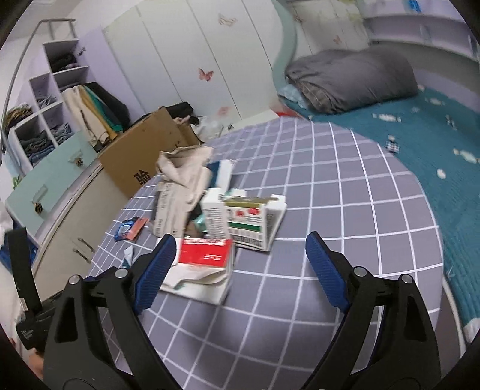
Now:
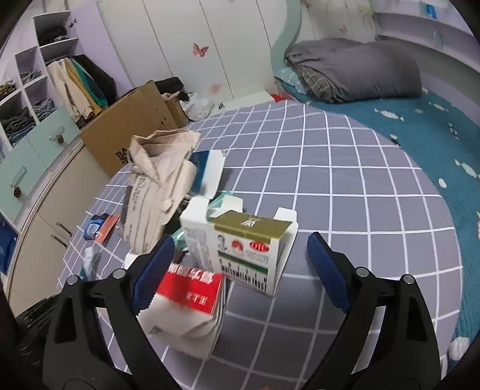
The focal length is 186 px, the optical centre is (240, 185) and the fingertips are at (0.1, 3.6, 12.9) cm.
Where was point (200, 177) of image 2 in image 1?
[214, 180]
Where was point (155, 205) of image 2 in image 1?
[181, 200]
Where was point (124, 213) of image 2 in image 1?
[154, 212]
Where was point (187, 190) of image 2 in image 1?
[205, 187]
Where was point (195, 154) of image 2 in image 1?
[210, 164]
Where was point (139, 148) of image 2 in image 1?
[166, 161]
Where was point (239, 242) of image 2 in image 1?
[241, 211]
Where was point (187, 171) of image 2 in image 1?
[205, 174]
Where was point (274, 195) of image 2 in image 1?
[270, 189]
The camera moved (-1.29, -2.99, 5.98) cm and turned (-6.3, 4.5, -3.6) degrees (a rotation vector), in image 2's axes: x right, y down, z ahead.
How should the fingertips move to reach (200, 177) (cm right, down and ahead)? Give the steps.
In image 1: (214, 180)
Lens distortion: small
Corrected for the turn = (214, 180) rotated by (6.3, -4.5, 3.6) degrees = (200, 157)
Disparity in y = 157 − 177 = -20 px
Pixels from centre = 157 − 185 = -28 px
Depth = (focal length × move down − pixels from centre × move ahead) / disparity = (186 × (-2.99) − (-28) × 5.98) / (-20) = (-556.14 − (-167.44)) / (-20) = -388.7 / (-20) = 19.4 cm
Right of the camera = (x − centre x) × depth / focal length = (200 − 240) × 19.4 / 186 = -4.2 cm
Down from the camera = (y − centre y) × depth / focal length = (177 − 185) × 19.4 / 186 = -0.8 cm
From the fingertips = (right, down, depth) − fingertips = (-4.2, -0.8, 19.4) − (0.1, 3.6, 12.9) = (-4.3, -4.4, 6.5) cm
If I closed now, would that point be between the fingertips? no
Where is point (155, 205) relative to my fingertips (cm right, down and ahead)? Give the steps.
In image 1: (181, 200)
Lens distortion: small
Corrected for the turn = (181, 200) rotated by (6.3, -4.5, 3.6) degrees = (164, 175)
Disparity in y = 175 − 205 = -30 px
Pixels from centre = 175 − 185 = -10 px
Depth = (focal length × move down − pixels from centre × move ahead) / disparity = (186 × (-2.99) − (-10) × 5.98) / (-30) = (-556.14 − (-59.8)) / (-30) = -496.34 / (-30) = 16.5 cm
Right of the camera ≈ -8.2 cm
Down from the camera ≈ 2.0 cm
From the fingertips = (right, down, depth) − fingertips = (-8.2, 2.0, 16.5) − (0.1, 3.6, 12.9) = (-8.3, -1.6, 3.6) cm
If I closed now, would that point be between the fingertips? no
